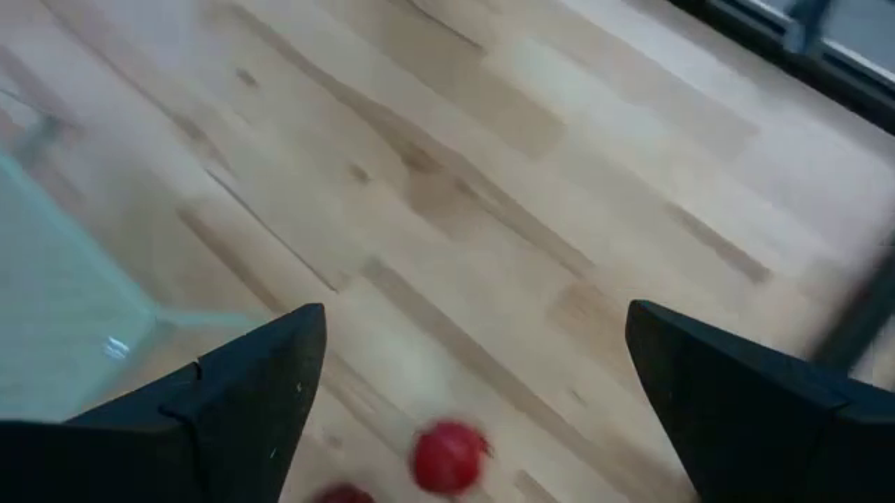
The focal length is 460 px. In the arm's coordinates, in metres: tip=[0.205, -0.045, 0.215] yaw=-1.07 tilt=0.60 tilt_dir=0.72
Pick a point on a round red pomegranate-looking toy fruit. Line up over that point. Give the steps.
Round red pomegranate-looking toy fruit: at (452, 445)
Going straight down, the gripper lands at: (506, 342)
Error right in the picture: about -0.035 m
Error up in the picture: about -0.063 m
Picture right, in the arm's axes = (cos(yaw), sin(yaw)) = (cos(-1.07), sin(-1.07)) = (0.480, -0.877)
Picture up, in the arm's axes = (-sin(yaw), cos(yaw)) = (0.877, 0.480)
Move = error right * picture right + error up * picture up = -0.035 * (0.480, -0.877) + (-0.063) * (0.877, 0.480) = (-0.072, 0.000) m
Target = tip + move = (0.205, -0.045) + (-0.072, 0.000) = (0.133, -0.045) m
Length of the move = sqrt((-0.072)^2 + 0.000^2) = 0.072 m
Lined up already (within 0.02 m)? 0.072 >= 0.02, so no
